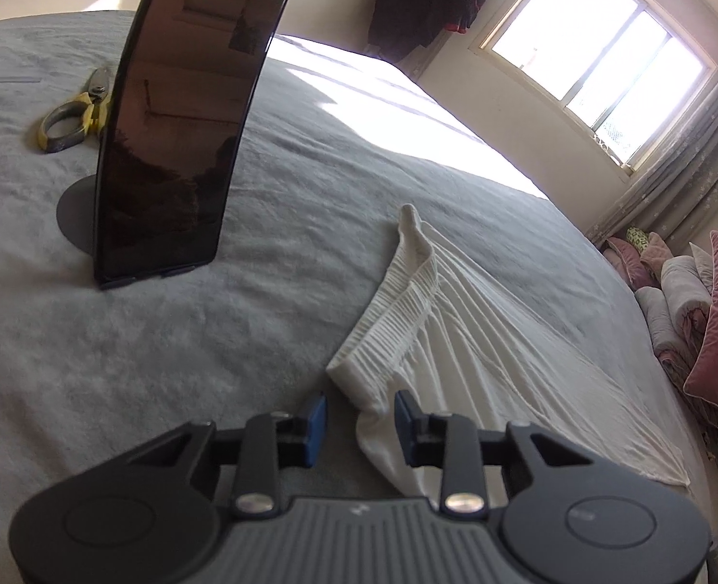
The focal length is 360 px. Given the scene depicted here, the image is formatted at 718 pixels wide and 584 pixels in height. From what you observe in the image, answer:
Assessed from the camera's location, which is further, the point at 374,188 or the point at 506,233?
the point at 506,233

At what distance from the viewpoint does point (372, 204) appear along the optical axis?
33.7 cm

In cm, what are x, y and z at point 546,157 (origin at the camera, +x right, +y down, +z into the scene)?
(126.5, -92.9, 208.5)

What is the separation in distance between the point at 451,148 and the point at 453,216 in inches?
17.19

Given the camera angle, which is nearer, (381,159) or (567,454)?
(567,454)

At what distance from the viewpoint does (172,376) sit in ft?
0.43

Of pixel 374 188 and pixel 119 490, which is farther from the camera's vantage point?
pixel 374 188

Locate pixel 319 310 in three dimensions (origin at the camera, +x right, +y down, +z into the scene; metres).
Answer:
(-0.022, 0.011, 0.202)

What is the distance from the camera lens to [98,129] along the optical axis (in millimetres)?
201

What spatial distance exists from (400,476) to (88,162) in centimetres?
27.2

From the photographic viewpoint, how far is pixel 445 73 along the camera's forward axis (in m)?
2.15

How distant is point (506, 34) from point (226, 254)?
108.31 inches

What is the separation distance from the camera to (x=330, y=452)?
0.15 metres

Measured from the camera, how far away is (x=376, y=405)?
0.16m

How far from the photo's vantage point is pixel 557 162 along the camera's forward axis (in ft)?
6.77

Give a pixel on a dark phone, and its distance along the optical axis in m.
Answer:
(181, 133), 0.140 m

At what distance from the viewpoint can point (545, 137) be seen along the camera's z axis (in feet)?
6.70

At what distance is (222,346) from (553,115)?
2.59 metres
